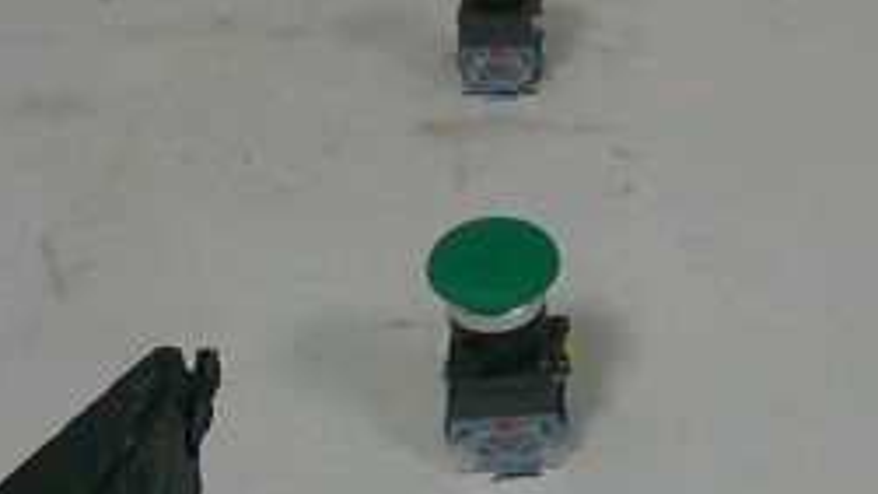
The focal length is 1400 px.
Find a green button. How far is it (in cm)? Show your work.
Pixel: (498, 268)
Edges: (428, 266), (557, 266)
Apparent size = 557 - 428 = 129 px
Actual size: about 3.8 cm
Distance = focal length * actual size / apparent size = 1400 * 3.8 / 129 = 41.2 cm
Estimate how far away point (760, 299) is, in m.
0.50
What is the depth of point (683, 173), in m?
0.56
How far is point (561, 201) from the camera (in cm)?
54.8
